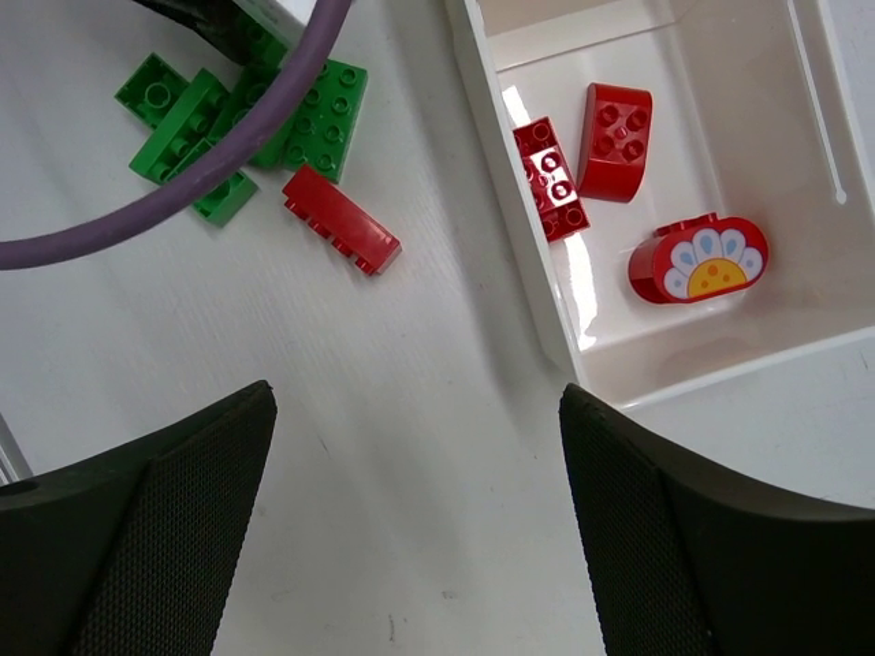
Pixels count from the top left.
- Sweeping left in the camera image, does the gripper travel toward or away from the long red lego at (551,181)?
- away from
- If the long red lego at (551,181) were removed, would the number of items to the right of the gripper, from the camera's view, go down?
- yes
